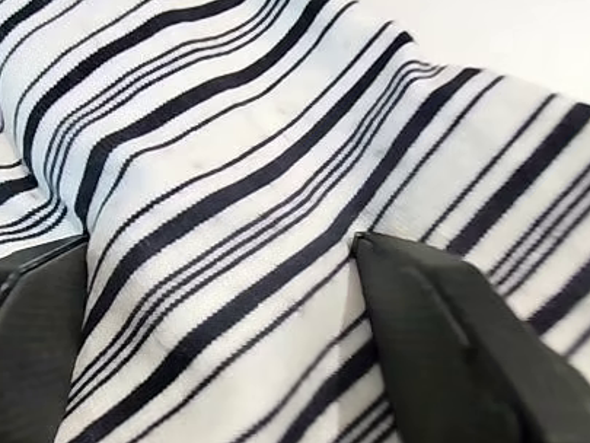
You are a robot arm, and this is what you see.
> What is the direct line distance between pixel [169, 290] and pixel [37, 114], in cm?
6.2 centimetres.
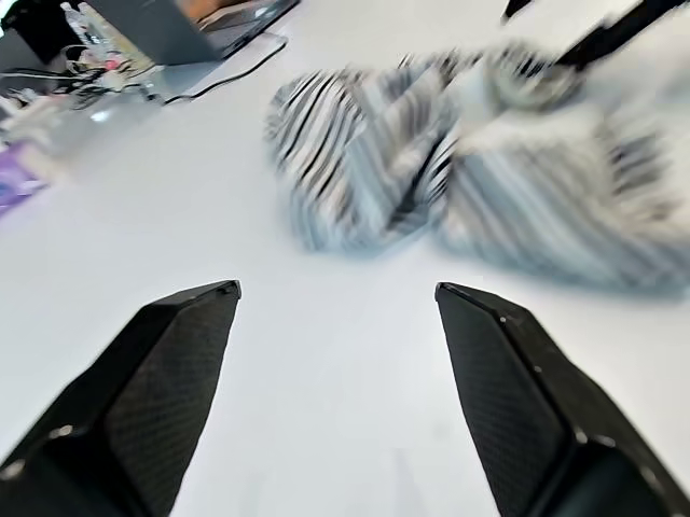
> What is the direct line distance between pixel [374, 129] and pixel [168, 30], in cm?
66.8 centimetres.
